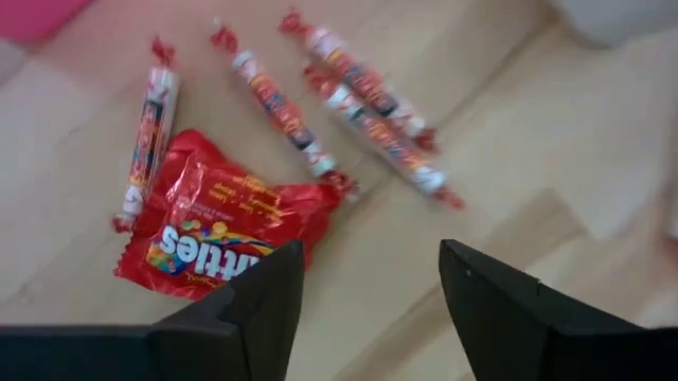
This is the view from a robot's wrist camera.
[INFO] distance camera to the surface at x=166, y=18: 0.149 metres
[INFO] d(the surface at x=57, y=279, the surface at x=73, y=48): 0.103 metres
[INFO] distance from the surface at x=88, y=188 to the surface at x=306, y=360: 0.127 metres
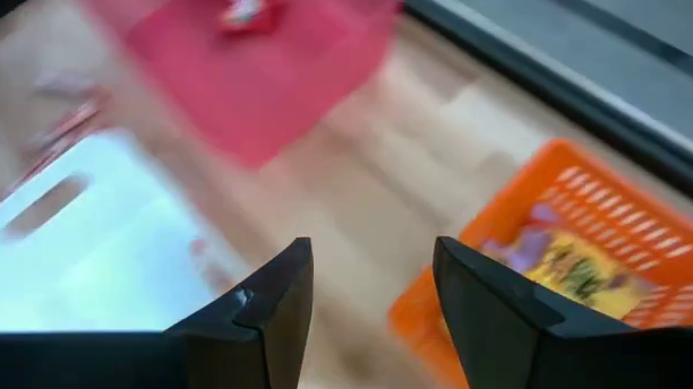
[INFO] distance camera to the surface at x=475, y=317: 0.080 metres
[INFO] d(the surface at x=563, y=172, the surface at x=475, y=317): 0.185 metres
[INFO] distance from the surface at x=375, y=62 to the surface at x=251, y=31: 0.138 metres
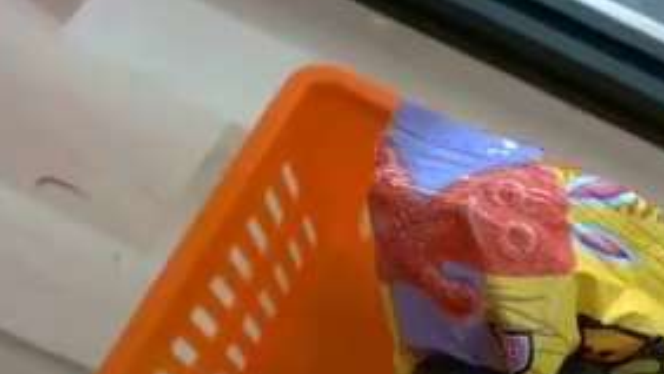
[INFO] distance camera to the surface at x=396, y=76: 0.226 metres
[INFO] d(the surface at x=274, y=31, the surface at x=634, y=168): 0.112 metres
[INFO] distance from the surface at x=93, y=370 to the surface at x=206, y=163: 0.060 metres
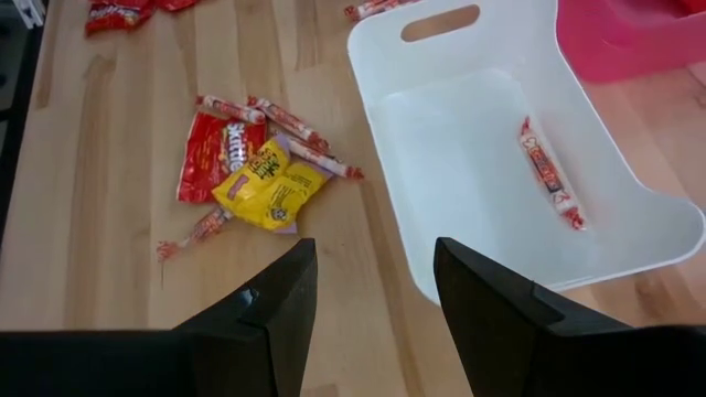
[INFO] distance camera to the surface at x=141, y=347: 0.035 metres
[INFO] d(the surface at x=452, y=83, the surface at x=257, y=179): 0.178 metres
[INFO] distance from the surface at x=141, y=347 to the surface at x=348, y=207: 0.244 metres
